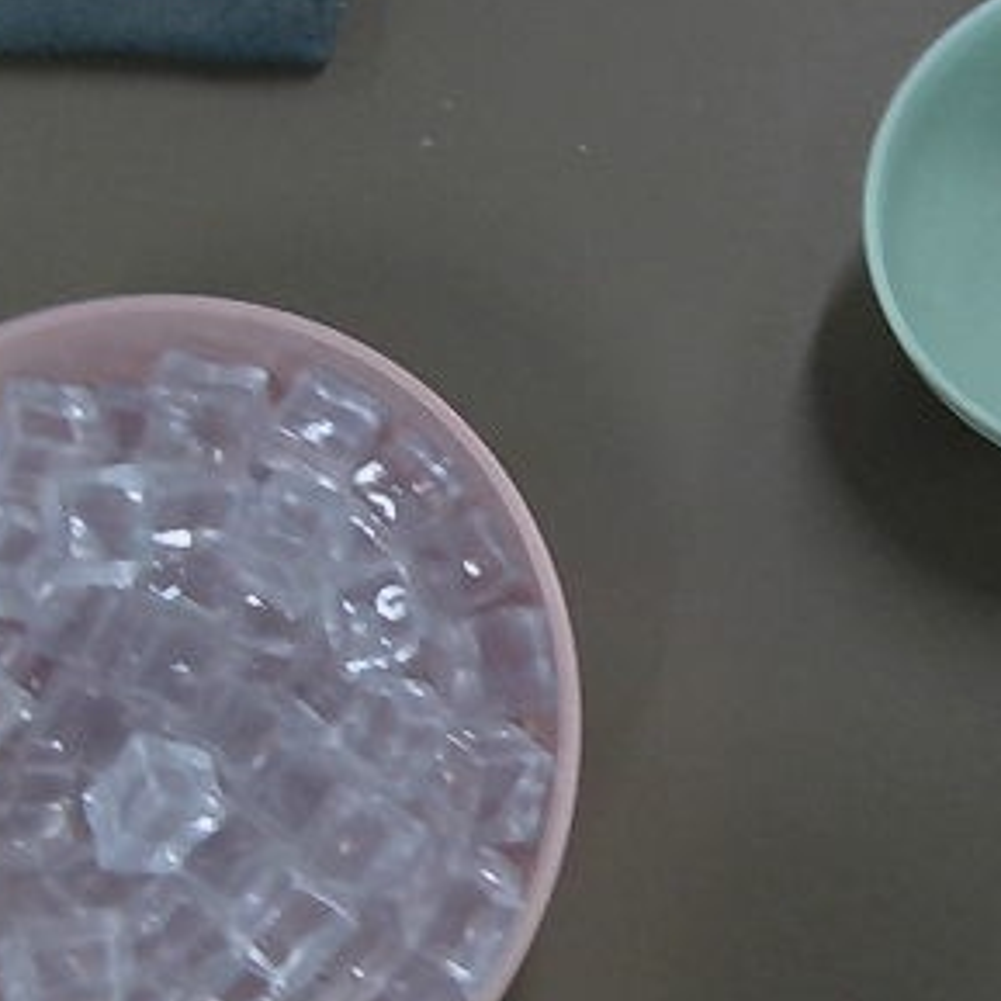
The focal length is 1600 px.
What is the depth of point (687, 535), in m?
0.43
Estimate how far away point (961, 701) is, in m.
0.41
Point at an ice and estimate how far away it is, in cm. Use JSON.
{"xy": [157, 801], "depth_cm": 36.3}
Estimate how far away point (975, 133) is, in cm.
41.1
